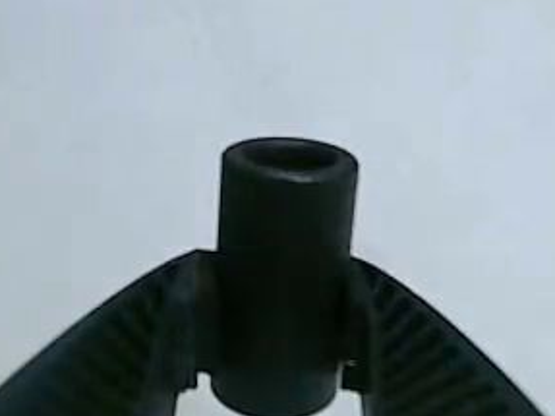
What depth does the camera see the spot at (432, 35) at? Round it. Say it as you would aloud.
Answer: twenty-eight centimetres
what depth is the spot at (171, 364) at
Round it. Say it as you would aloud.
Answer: eleven centimetres
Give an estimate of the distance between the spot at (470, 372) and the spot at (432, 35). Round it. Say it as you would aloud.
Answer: nineteen centimetres
